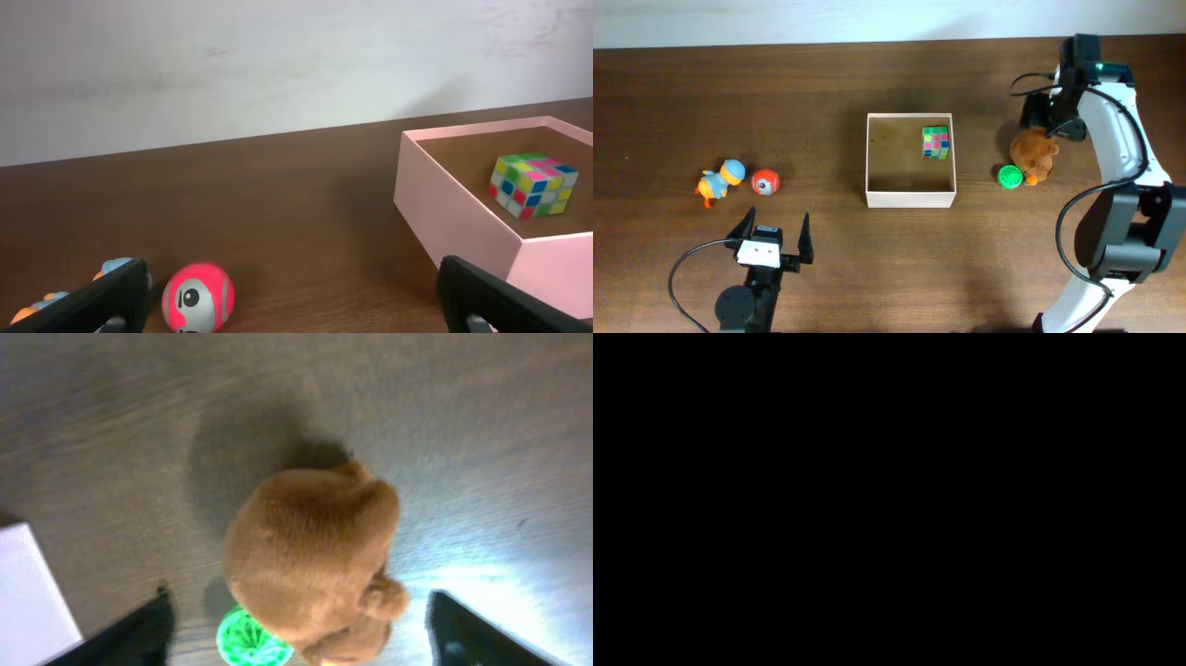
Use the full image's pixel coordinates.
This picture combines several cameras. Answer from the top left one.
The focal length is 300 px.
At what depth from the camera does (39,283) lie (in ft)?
1.051

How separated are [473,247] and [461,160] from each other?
15.6 cm

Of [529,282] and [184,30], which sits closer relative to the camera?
[529,282]

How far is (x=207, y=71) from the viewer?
556 millimetres

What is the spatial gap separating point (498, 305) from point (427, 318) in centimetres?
22.0

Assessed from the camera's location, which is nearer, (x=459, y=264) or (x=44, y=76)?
(x=459, y=264)

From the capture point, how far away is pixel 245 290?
29.4 centimetres

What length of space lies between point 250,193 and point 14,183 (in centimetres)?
43.5

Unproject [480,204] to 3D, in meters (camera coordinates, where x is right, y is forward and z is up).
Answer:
(0.137, 0.224, -0.028)

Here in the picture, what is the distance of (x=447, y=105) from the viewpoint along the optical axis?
0.664 meters

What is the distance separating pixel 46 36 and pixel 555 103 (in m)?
1.019

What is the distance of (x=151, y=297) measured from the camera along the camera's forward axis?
294 mm

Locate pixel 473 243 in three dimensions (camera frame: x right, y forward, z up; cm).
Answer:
(14.0, 23.9, -6.1)

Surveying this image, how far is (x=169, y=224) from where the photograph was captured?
391mm

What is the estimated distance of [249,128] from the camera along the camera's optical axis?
62.1 centimetres

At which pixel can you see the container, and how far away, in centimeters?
[445,208], 27.4 centimeters

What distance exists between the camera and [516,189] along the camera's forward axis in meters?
0.339

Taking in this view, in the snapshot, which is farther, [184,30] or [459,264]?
[184,30]
